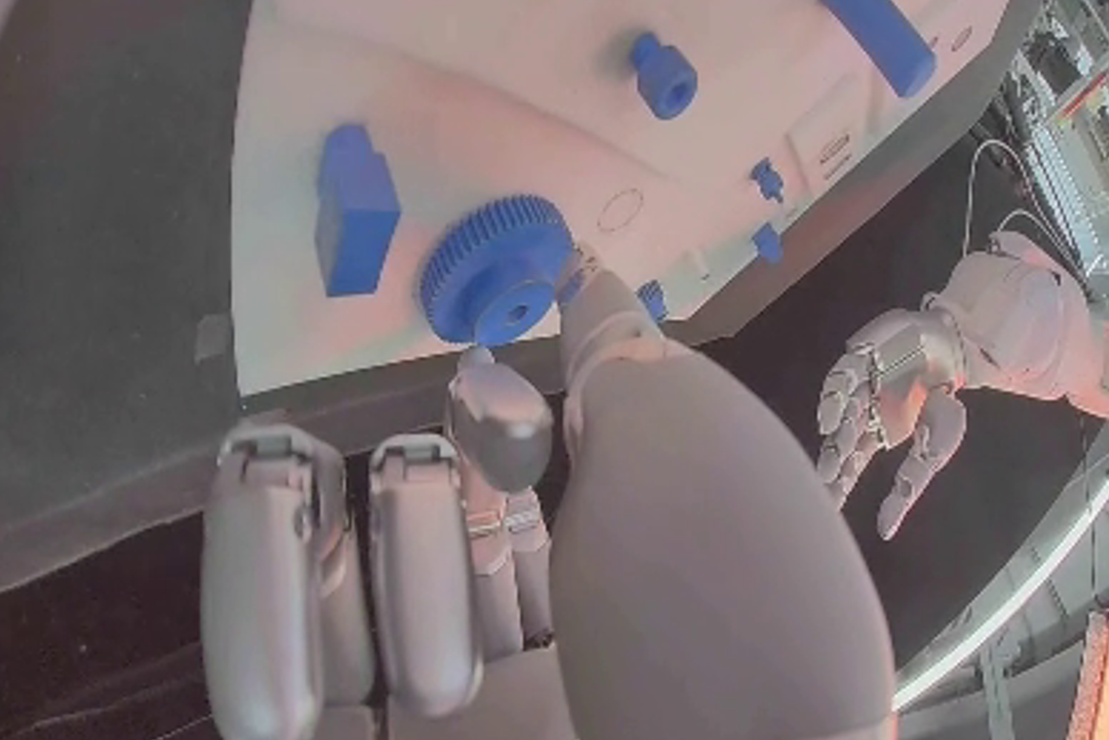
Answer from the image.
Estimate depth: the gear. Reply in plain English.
The gear sits 13.6cm from the camera.
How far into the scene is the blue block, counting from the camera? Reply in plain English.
The distance from the camera to the blue block is 6.2cm.
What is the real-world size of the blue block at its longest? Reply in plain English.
The length of the blue block is about 3.3cm.
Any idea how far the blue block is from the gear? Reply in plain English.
As the crow flies, the blue block to the gear is 7.6cm.
